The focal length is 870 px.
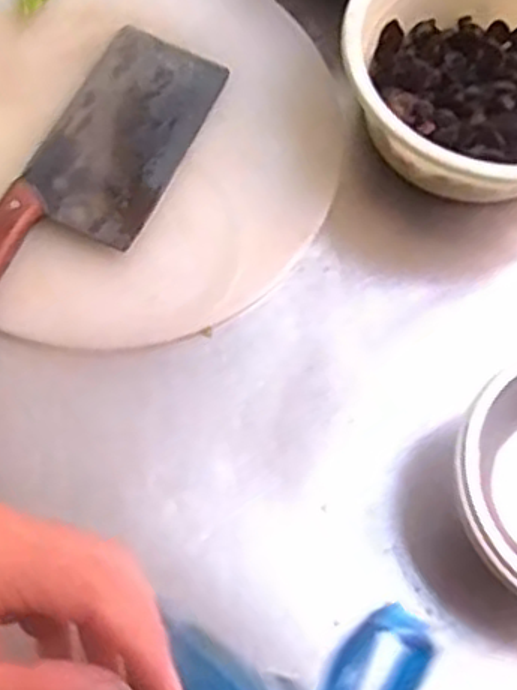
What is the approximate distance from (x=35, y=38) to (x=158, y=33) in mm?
103

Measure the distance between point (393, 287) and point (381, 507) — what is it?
17.1 cm

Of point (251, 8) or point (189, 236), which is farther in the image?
point (251, 8)

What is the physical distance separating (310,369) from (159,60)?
288mm

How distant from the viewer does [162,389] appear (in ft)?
2.04

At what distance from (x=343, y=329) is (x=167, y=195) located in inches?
6.50

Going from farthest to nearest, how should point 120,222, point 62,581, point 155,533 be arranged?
point 120,222, point 155,533, point 62,581

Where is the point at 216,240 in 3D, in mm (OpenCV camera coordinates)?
(-33, -77, 652)

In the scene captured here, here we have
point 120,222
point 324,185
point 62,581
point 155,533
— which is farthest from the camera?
point 324,185

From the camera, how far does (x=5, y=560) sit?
0.29 metres

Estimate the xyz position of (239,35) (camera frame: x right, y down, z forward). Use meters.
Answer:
(-0.019, -0.261, 0.749)

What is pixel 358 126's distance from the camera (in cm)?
74.5

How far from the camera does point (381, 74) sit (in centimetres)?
71.0

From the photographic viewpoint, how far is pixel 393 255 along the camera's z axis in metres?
0.70

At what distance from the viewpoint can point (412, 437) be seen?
0.63m

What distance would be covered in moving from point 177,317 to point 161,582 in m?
0.19

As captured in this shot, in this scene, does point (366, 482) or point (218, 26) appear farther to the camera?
point (218, 26)

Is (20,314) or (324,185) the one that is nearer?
(20,314)

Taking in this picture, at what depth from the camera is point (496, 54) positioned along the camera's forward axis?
72.6 centimetres

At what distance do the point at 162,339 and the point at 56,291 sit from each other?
0.279 feet

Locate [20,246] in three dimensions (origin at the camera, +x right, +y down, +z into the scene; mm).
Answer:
(-174, -71, 622)

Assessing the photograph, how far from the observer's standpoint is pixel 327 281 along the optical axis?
2.185 feet

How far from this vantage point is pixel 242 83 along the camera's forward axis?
2.381ft
